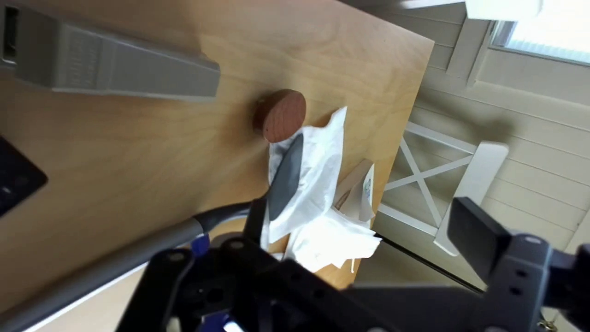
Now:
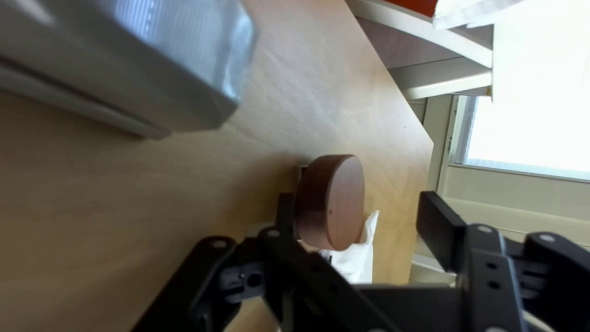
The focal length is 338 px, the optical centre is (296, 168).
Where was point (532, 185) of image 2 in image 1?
[567, 73]
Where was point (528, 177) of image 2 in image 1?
[566, 64]
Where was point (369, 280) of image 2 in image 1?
[339, 148]
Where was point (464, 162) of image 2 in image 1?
[506, 45]
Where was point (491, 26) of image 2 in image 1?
out of view
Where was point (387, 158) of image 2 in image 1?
[360, 69]
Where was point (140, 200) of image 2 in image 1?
[197, 114]
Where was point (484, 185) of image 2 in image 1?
[519, 70]
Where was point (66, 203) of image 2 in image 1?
[176, 117]
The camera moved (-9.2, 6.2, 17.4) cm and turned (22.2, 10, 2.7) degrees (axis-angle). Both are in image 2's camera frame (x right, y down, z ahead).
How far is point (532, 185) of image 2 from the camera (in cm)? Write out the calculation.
In image 1: (567, 73)
Lens distortion: small
Corrected for the turn = (567, 73) rotated by (-22.2, -10, -2.7) degrees = (473, 200)
Disparity in x = 473 - 532 = -59 px
Pixels from centre = 473 - 296 = 177 px
Depth = (focal length × move right - pixels from centre × move ahead) / disparity = (338 × (-9.2) - 177 × 17.4) / (-59) = (-3109.6 - 3079.8) / (-59) = -6189.4 / (-59) = 104.9 cm
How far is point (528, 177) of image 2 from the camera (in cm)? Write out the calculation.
In image 1: (566, 64)
Lens distortion: small
Corrected for the turn = (566, 64) rotated by (-22.2, -10, -2.7) degrees = (470, 193)
Disparity in x = 470 - 528 = -58 px
Pixels from centre = 470 - 296 = 174 px
Depth = (focal length × move right - pixels from centre × move ahead) / disparity = (338 × (-9.2) - 174 × 17.4) / (-58) = (-3109.6 - 3027.6) / (-58) = -6137.2 / (-58) = 105.8 cm
